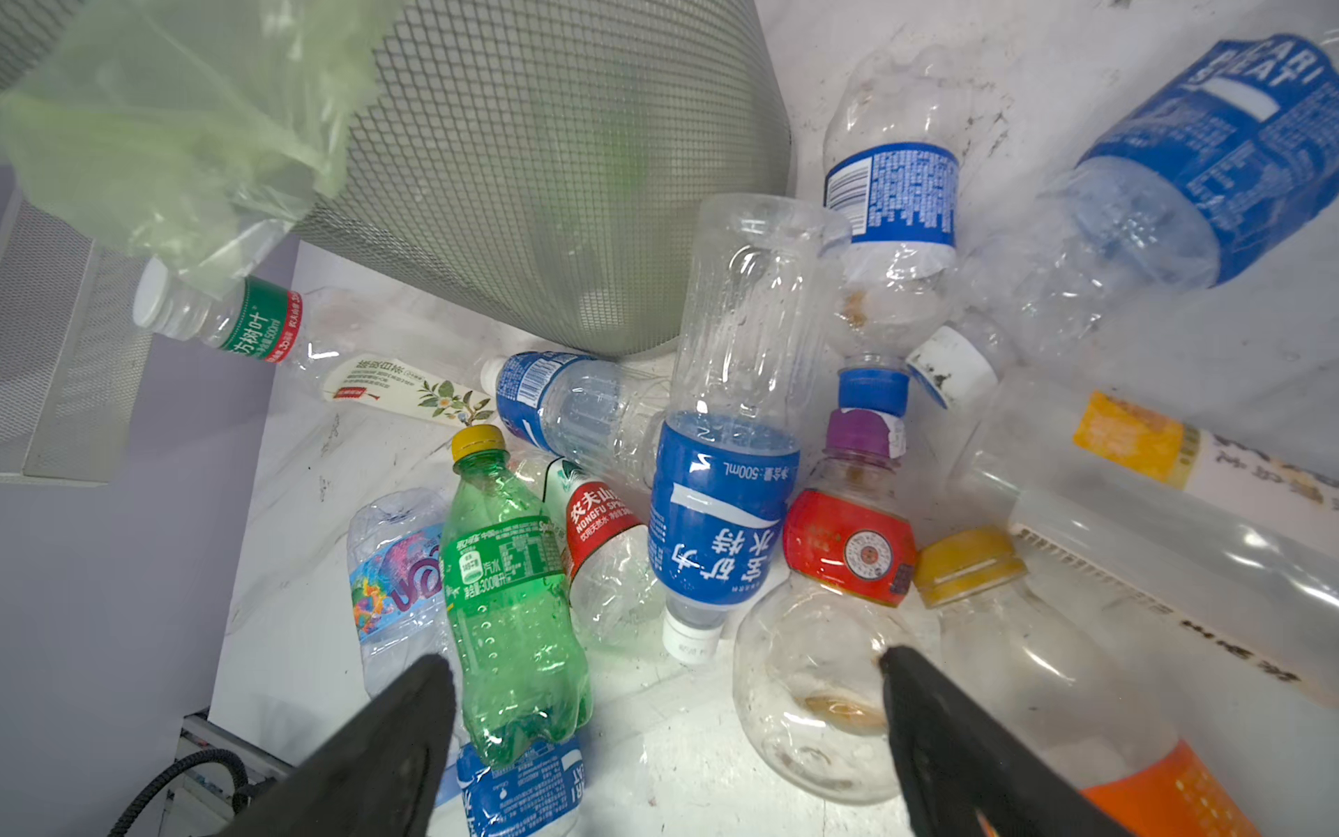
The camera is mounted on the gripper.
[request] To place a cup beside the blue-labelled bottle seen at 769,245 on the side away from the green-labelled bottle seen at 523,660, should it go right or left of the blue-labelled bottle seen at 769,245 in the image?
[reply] Right.
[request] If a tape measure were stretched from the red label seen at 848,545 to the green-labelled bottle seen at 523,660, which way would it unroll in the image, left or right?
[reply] Left.
